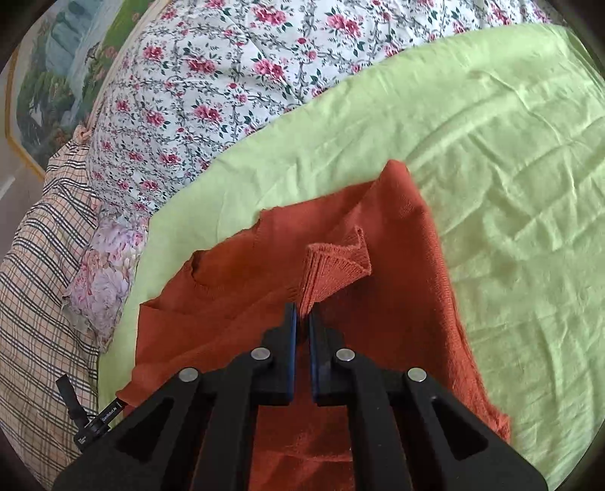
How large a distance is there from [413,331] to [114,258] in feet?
2.453

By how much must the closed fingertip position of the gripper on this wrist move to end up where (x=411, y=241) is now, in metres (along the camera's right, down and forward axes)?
(0.072, -0.041, 0.010)

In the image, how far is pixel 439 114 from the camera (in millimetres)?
176

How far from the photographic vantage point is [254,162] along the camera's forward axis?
34.7cm

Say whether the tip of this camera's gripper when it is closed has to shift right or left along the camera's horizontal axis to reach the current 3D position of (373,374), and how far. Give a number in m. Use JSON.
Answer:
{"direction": "right", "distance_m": 0.023}

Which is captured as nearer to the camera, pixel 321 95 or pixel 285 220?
pixel 285 220

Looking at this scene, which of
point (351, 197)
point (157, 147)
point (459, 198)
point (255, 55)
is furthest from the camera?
point (157, 147)

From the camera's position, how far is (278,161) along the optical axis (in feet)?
1.030

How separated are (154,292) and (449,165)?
1.655 feet

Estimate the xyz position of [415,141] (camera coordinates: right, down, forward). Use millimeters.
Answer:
(112, -103, 187)

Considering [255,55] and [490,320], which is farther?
[255,55]

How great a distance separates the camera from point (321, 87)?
1.021 ft

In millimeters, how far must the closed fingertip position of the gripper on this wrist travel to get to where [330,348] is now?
48

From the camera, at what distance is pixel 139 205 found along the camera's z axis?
0.556m

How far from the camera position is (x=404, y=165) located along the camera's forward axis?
17.3 centimetres

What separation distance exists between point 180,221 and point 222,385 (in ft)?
1.491

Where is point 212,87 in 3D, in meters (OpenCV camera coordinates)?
(-0.150, -0.279, 0.312)

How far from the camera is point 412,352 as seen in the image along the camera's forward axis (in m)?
0.109

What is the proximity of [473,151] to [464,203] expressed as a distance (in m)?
0.055

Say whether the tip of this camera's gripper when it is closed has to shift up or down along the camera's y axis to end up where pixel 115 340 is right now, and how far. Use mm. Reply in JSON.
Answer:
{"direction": "down", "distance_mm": 211}

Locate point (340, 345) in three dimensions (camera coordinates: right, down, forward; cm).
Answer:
(1.6, 3.8, 8.5)

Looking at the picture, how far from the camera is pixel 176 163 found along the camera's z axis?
1.446 feet

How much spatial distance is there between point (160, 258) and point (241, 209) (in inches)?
9.65

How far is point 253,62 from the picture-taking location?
0.279 m

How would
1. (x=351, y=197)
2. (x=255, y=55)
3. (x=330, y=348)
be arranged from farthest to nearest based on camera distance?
(x=255, y=55) > (x=351, y=197) > (x=330, y=348)

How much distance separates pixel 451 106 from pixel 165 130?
47.8 cm

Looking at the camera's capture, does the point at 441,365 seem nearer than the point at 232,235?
Yes
